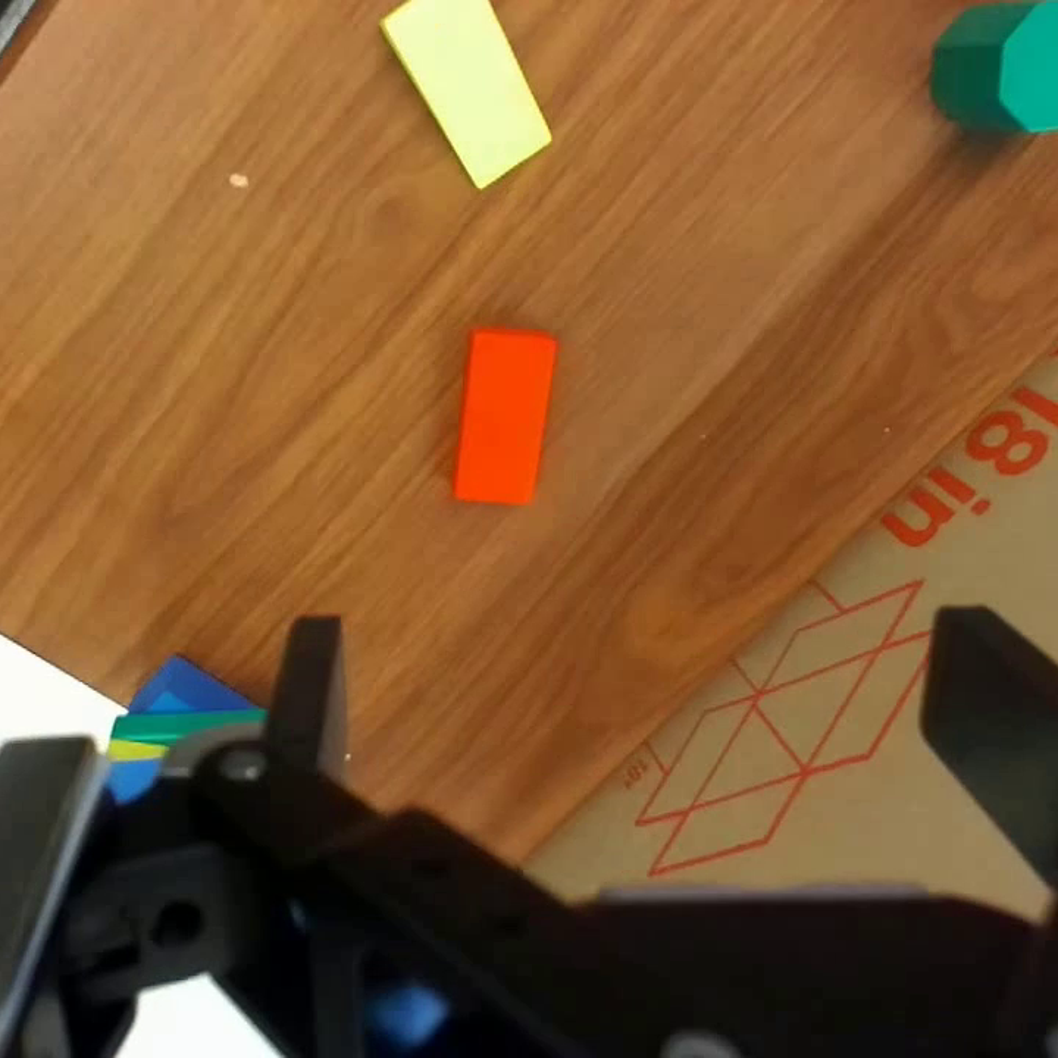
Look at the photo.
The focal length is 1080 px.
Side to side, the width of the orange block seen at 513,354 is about 2.9 centimeters.
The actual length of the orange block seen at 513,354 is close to 6.3 centimeters.
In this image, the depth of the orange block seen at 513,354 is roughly 37.3 centimeters.
